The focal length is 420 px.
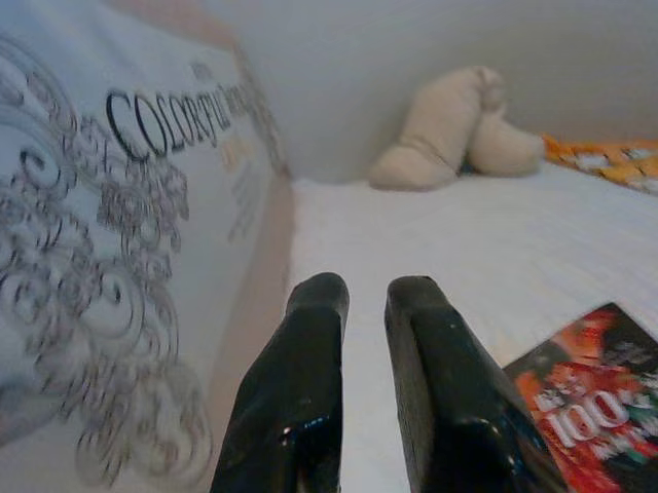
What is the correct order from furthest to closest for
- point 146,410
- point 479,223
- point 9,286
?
point 479,223, point 146,410, point 9,286

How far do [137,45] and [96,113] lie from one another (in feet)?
0.501

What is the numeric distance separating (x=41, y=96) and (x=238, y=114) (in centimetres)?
58.1

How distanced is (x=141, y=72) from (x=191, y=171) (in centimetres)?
10.6

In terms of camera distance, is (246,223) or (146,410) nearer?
(146,410)

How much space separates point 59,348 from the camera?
19.5 cm

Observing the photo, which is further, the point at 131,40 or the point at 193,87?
the point at 193,87

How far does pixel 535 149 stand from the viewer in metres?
1.103

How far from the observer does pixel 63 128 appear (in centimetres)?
25.3

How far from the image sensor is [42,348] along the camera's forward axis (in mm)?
186

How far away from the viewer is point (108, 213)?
0.273 metres

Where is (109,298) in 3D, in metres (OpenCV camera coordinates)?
(-0.132, 0.029, 0.245)

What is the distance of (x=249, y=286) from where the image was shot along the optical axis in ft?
1.832

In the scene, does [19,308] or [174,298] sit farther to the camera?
[174,298]

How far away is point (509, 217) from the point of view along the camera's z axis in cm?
87.2

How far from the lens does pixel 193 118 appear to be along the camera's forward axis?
0.515 metres

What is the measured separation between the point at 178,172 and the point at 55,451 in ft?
0.944

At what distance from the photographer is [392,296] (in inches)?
3.77

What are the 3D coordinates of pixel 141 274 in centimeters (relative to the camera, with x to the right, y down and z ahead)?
(-13.3, 1.8, 29.0)

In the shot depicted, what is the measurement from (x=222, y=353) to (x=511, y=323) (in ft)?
1.186

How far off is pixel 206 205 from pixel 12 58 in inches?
9.78

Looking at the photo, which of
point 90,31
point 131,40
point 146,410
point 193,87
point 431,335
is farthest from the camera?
point 193,87

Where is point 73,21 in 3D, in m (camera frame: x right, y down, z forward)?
(-0.190, -0.167, 0.303)
